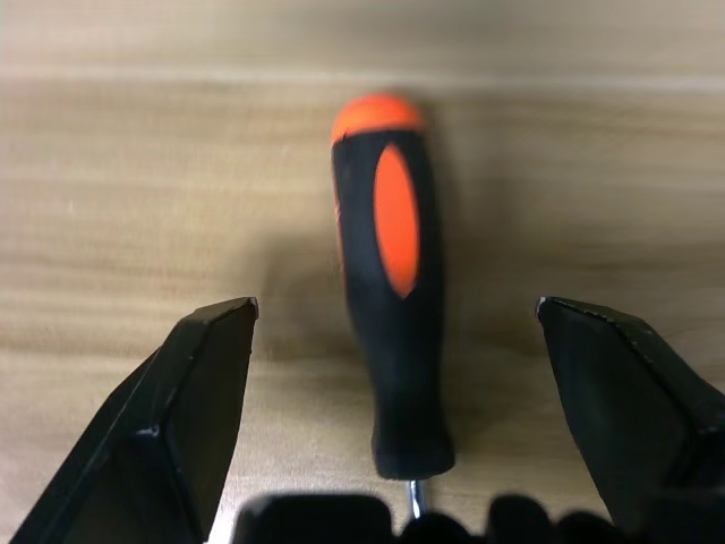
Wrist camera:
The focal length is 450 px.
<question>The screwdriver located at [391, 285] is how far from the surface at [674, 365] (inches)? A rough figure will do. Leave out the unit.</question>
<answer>2</answer>
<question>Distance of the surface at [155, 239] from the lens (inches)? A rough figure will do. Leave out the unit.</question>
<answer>5</answer>
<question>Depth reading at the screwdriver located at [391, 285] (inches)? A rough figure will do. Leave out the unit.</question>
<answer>4</answer>
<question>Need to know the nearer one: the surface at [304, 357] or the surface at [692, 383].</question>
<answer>surface at [692, 383]</answer>
